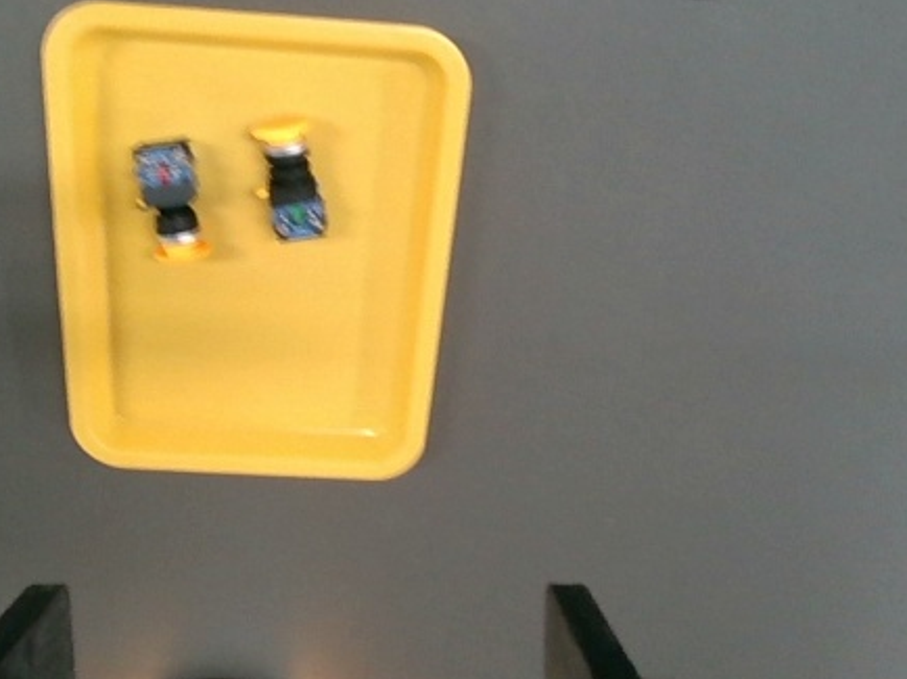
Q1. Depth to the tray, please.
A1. 635 millimetres

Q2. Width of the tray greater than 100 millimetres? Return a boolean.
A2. true

